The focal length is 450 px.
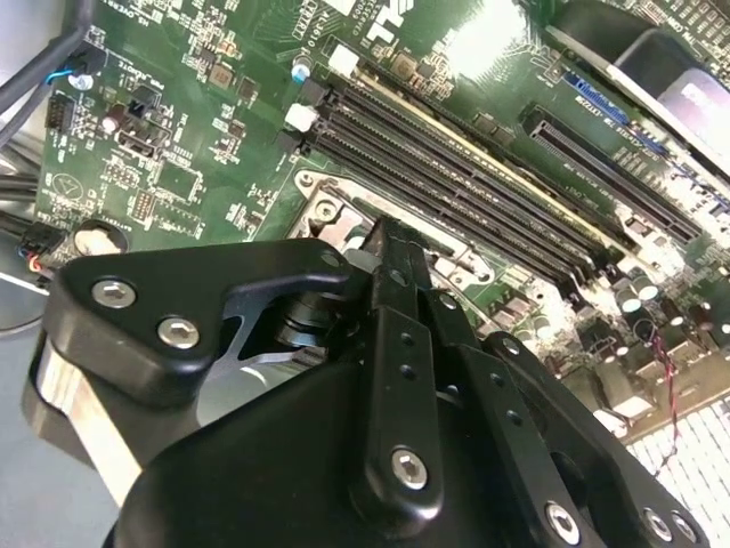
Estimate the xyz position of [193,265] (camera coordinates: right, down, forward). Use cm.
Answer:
(-3.2, -0.1, 8.5)

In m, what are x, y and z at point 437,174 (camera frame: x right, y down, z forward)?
(0.029, -0.038, 0.177)

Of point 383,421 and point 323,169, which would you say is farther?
point 323,169

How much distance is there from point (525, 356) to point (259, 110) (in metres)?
0.125

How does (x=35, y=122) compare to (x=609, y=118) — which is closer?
(x=609, y=118)

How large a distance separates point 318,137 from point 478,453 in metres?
0.126

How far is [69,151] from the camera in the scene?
0.180m

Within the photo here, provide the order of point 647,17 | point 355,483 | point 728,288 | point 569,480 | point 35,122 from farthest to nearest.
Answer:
point 728,288, point 35,122, point 647,17, point 569,480, point 355,483

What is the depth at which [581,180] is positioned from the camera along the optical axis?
0.592 ft

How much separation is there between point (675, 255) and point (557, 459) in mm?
155

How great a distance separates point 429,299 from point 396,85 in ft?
0.267

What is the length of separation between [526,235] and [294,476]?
16.3 centimetres

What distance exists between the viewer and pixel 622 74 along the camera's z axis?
0.091 m

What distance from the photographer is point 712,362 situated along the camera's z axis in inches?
8.53

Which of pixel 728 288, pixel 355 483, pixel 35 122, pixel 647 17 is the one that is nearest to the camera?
pixel 355 483

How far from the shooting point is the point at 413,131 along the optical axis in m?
0.165

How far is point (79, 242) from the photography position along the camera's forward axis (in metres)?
0.202

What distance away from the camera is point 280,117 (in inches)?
6.61

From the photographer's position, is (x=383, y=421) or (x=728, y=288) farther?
(x=728, y=288)

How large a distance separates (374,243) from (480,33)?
77 millimetres

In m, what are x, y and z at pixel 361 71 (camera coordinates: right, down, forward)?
(-0.001, -0.060, 0.135)

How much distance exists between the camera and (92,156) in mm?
181

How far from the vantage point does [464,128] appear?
0.166 m
